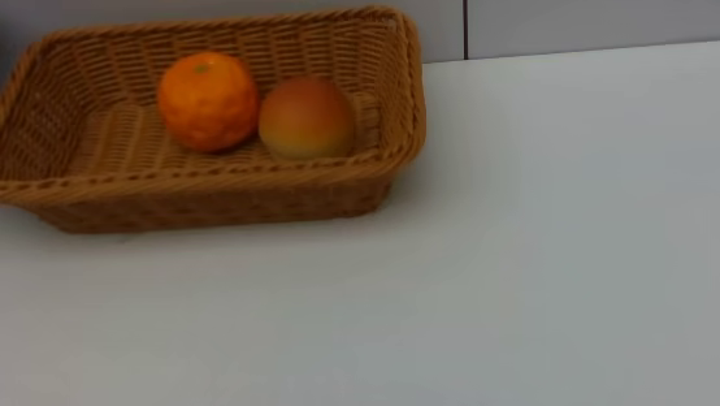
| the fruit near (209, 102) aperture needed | 0.069 meters |
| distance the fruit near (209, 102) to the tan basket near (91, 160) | 0.118 meters |
